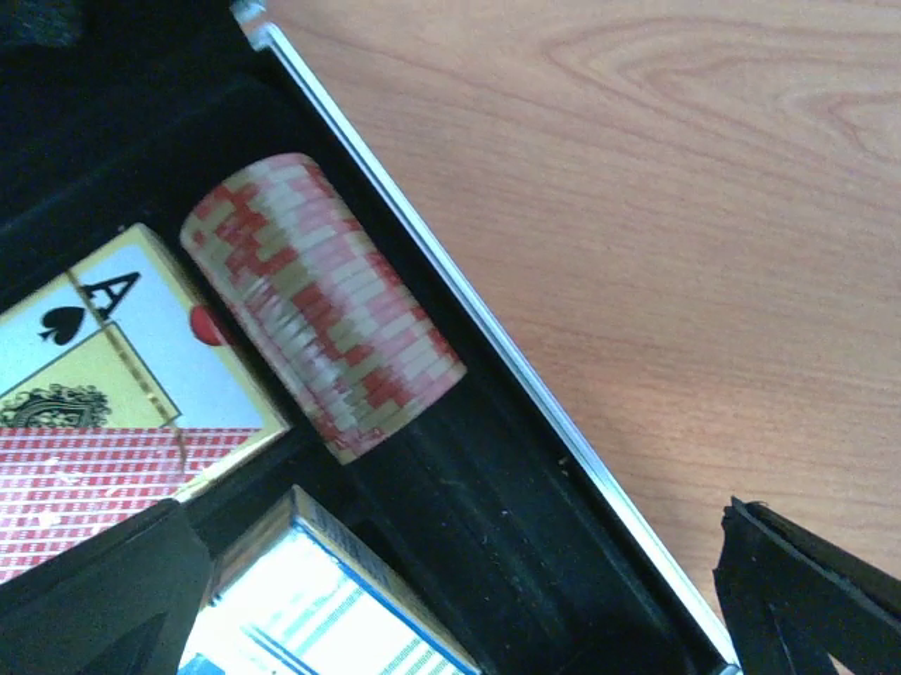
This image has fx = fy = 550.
the case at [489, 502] separation from fingertips: 5.4 cm
